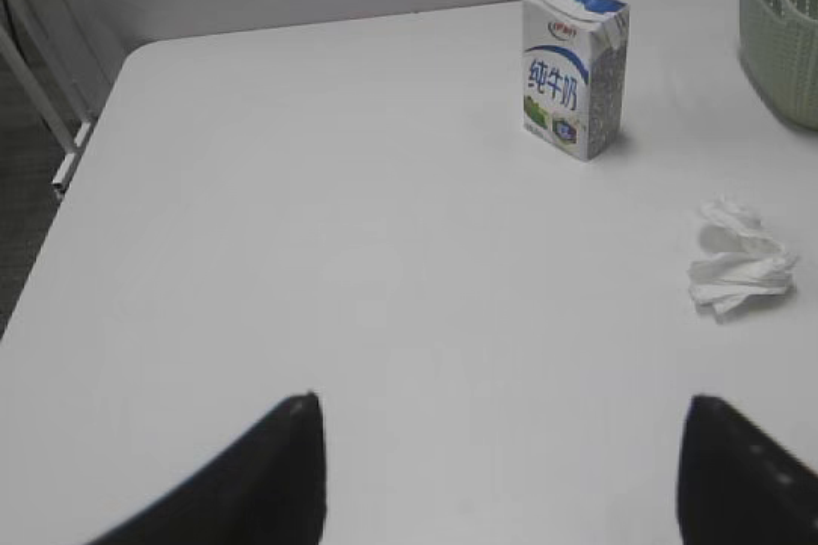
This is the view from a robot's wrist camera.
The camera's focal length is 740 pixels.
In the wrist camera image, what side-to-side and up-down translation aligns the tool tip with the milk carton at 575,27, in cm? No need to be exact. Leave out the unit. Use signs: + is right and up.
=> [5, 4]
Along the approach vector, what's the offset from the TCP to the milk carton at 575,27, in cm? No need to be exact. Leave out the unit.
=> 37
